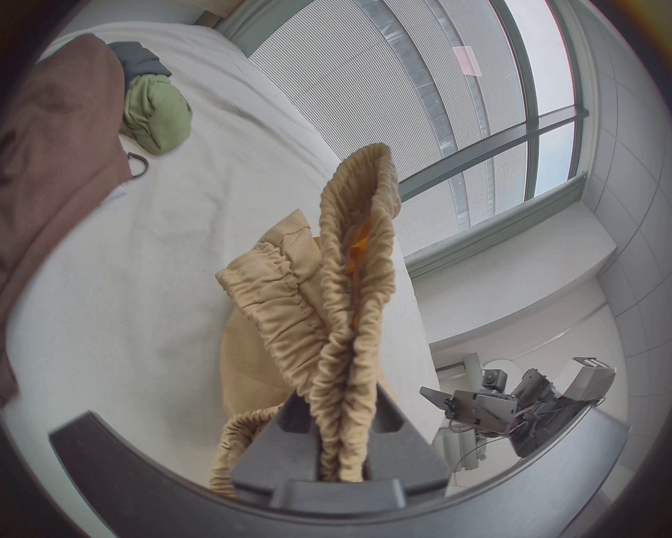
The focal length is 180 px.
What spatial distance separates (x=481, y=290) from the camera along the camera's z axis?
161.0 cm

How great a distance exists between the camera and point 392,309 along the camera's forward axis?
60.6cm

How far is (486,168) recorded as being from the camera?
3.641 feet

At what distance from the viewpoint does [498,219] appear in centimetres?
138.2

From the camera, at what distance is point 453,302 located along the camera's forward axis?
5.732ft

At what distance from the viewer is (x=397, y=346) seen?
1.675 ft

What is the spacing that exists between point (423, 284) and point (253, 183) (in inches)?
83.18

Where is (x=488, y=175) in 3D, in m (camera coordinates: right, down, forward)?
(1.313, -0.806, 1.159)

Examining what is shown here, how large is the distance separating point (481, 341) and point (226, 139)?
107.45 inches

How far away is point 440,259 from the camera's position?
1.791 m

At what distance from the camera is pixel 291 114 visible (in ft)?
1.923

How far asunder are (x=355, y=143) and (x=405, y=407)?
54.99 inches

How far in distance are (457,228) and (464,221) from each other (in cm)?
10.2

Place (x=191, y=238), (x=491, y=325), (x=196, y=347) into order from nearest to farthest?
(x=196, y=347) < (x=191, y=238) < (x=491, y=325)

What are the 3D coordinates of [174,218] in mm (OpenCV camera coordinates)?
(-168, -53, 146)

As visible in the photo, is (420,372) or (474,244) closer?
(420,372)

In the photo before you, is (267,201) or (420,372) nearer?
(267,201)

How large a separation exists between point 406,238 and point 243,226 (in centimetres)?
171.0

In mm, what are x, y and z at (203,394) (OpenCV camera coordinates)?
(-112, 105, 112)

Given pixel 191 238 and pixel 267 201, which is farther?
pixel 267 201

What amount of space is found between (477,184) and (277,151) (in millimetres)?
1681

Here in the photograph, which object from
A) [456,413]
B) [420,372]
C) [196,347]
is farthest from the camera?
[420,372]

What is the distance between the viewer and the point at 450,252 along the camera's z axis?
1708 mm
